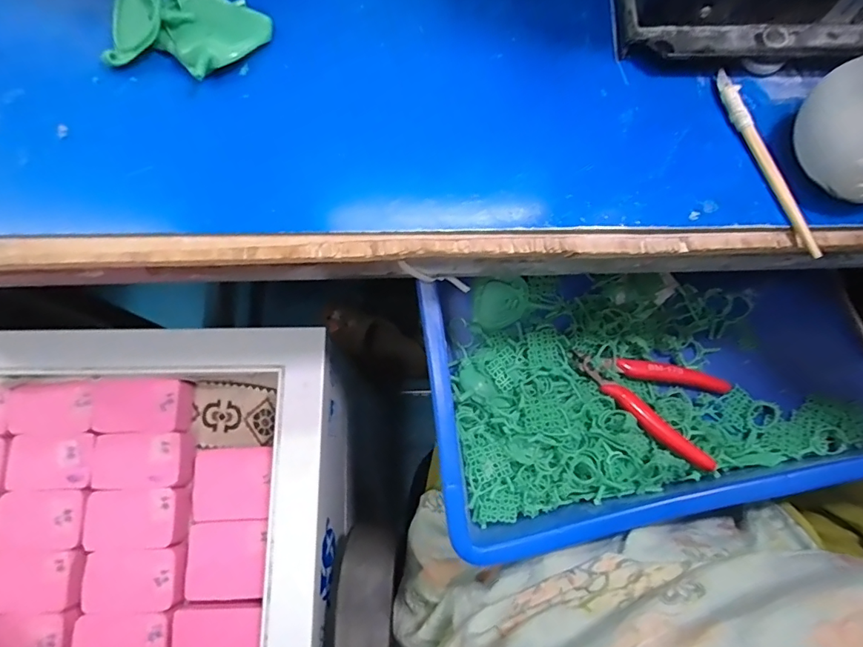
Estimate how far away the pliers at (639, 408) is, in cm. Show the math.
Opposite edges: (578, 361), (711, 472)
True size across the line of sight ≈ 13.1 cm
Size in pixels = √((711 - 578)² + (472 - 361)²) = 173 px
Focal length ≈ 470 px
Distance = focal length · true size / size in pixels = 470 · 13.1 / 173 = 35.6 cm
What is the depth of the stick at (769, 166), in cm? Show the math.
Opposite edges: (719, 69), (813, 258)
True size across the line of sight ≈ 11.3 cm
Size in pixels = √((813 - 719)² + (258 - 69)²) = 211 px
Distance = focal length · true size / size in pixels = 470 · 11.3 / 211 = 25.2 cm
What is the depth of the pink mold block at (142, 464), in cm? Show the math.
Opposite edges: (91, 462), (193, 458)
True size across the line of sight ≈ 8.8 cm
Size in pixels = √((193 - 91)² + (462 - 458)²) = 102 px
Distance = focal length · true size / size in pixels = 470 · 8.8 / 102 = 40.5 cm
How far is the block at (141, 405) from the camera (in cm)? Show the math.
Opposite edges: (92, 405), (192, 405)
True size across the line of sight ≈ 8.8 cm
Size in pixels = 192 - 92 = 100 px
Distance = focal length · true size / size in pixels = 470 · 8.8 / 100 = 41.4 cm
